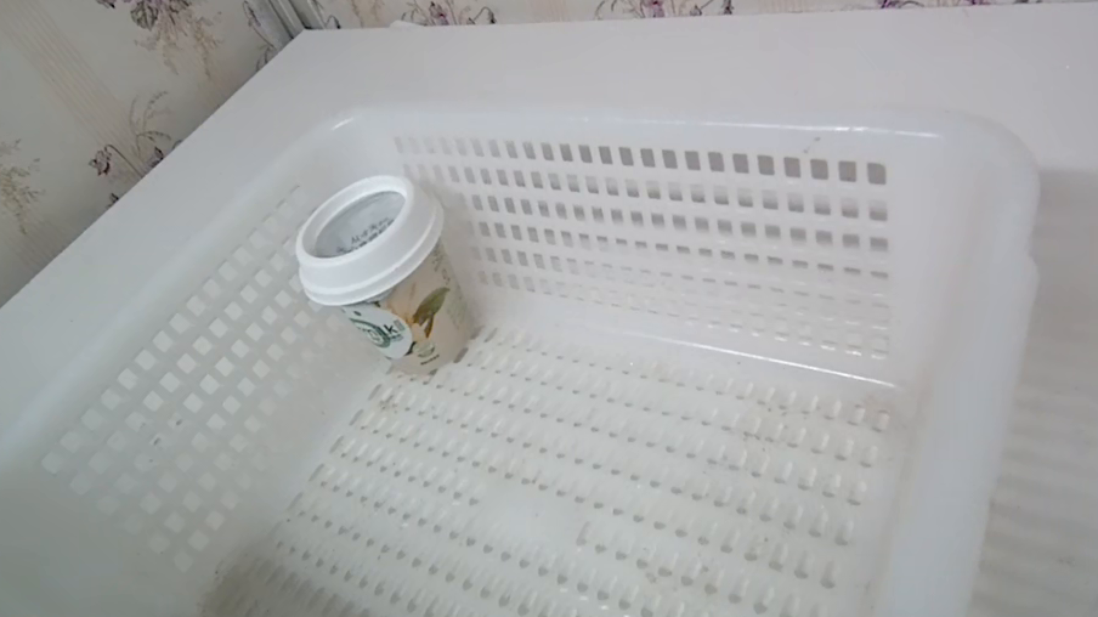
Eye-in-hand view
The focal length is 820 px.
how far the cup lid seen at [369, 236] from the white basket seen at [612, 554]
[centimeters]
18.1 centimeters
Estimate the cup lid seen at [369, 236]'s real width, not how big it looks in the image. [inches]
2.8 inches
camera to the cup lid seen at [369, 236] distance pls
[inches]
15.5 inches
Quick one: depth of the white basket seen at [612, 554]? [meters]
0.325 meters
